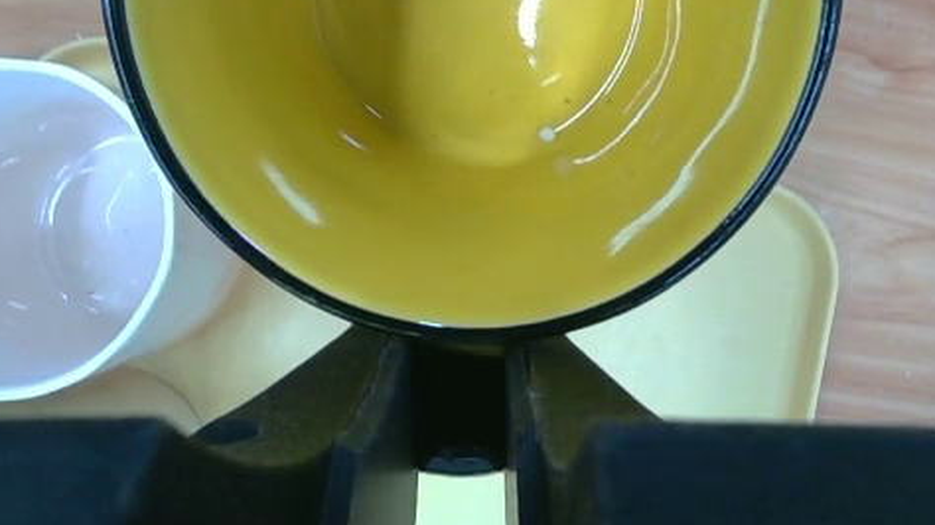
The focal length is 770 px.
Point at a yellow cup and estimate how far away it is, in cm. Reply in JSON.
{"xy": [472, 0], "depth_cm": 13.0}
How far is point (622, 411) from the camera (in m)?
0.082
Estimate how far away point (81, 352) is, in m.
0.228
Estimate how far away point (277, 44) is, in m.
0.120
